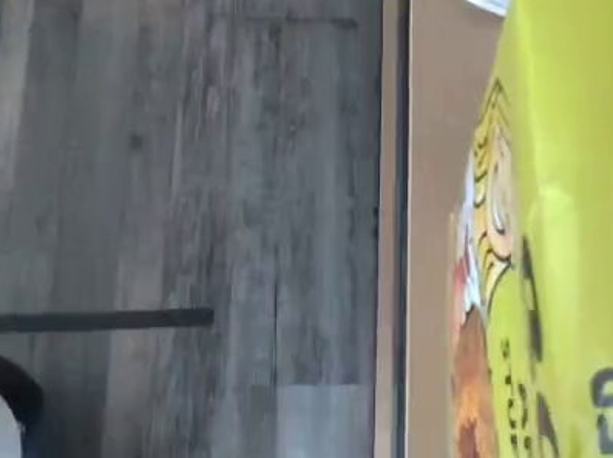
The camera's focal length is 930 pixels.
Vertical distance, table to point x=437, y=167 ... 0.0 inches
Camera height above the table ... 10.7 inches
